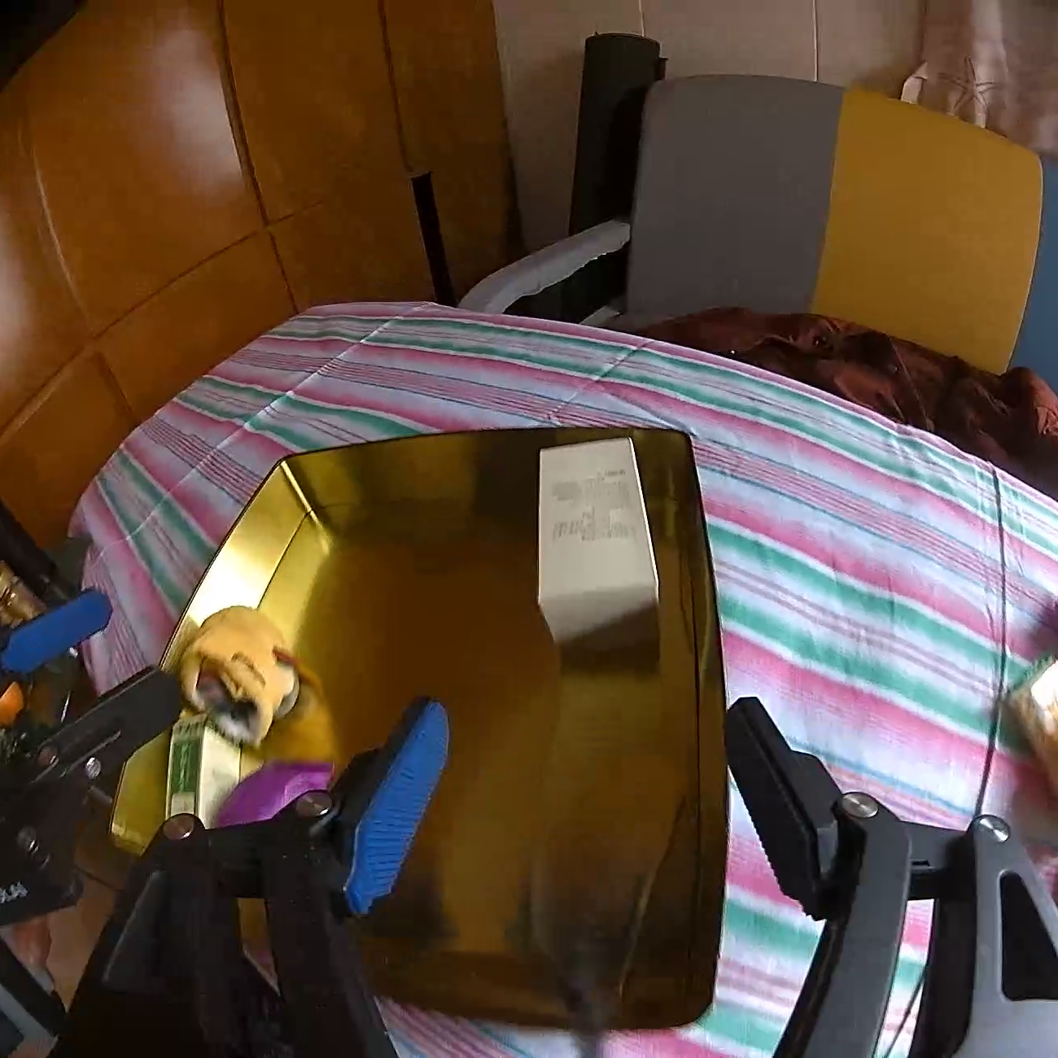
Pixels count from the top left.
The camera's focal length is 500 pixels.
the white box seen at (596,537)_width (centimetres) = 5.0
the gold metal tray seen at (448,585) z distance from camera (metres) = 0.278
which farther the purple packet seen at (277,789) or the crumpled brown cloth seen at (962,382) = crumpled brown cloth
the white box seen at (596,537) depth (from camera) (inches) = 8.7
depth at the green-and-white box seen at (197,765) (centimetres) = 17.6
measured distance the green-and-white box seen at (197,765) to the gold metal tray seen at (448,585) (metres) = 0.175
